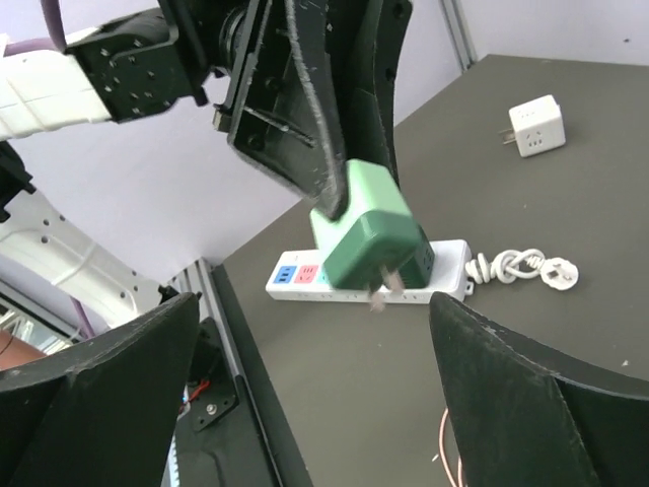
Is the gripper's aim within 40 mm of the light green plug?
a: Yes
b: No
a
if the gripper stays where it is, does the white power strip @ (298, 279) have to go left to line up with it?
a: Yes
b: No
b
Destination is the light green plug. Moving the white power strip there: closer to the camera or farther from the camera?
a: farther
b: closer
b
